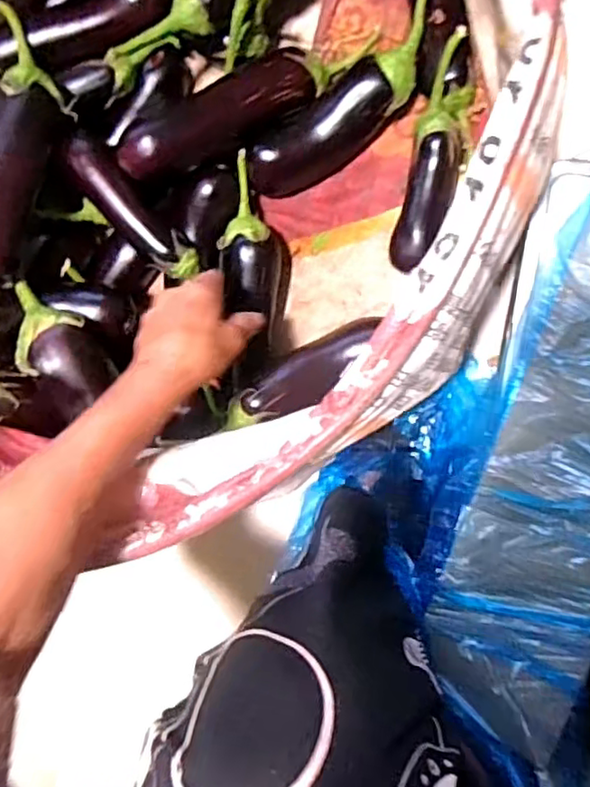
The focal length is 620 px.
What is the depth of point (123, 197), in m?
0.540
